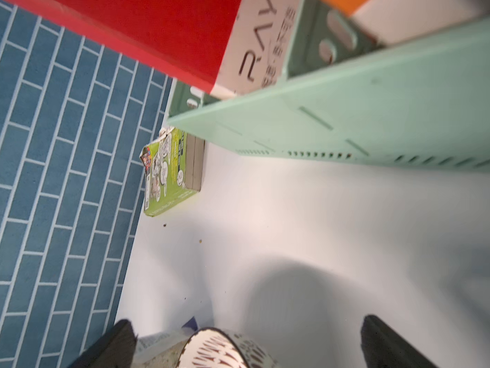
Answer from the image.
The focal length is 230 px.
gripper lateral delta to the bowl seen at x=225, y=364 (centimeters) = left by 1.2
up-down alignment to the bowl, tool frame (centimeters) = down by 8.6
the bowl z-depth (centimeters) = 16.4
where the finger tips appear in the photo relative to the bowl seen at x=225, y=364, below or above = above
